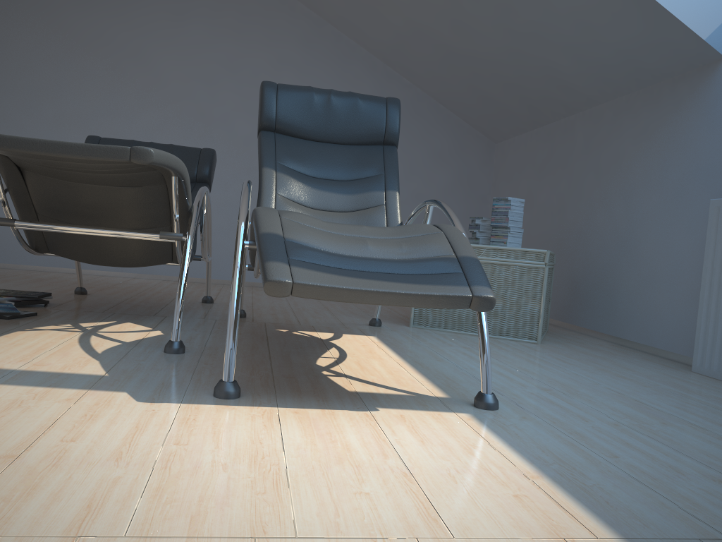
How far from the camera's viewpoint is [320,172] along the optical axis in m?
3.06

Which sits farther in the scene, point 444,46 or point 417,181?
point 417,181

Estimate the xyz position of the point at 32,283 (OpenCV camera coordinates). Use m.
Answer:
(-2.22, 0.08, 4.23)

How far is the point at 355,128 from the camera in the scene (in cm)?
321

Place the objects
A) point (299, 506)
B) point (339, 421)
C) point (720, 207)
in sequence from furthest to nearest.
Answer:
point (720, 207)
point (339, 421)
point (299, 506)

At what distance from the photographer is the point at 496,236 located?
144 inches

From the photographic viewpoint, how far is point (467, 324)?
3532 mm

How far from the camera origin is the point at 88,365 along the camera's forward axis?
197cm

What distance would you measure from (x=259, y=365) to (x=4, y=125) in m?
4.20

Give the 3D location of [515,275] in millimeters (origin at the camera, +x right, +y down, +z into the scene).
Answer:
(850, 25, 3435)

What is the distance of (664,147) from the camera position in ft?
11.2

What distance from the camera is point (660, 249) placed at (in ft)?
11.1

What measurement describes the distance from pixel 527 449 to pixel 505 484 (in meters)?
0.27

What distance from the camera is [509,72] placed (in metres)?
4.42

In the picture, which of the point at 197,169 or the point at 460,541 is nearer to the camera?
the point at 460,541

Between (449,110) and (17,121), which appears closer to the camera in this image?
(17,121)

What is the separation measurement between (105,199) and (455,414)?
164cm

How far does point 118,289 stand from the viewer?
4.31m

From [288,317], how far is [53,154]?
1889mm

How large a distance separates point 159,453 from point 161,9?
4960 millimetres

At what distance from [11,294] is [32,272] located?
7.06 feet

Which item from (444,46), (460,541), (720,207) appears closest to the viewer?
(460,541)

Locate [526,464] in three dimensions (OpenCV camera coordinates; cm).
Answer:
(36, 43, 138)
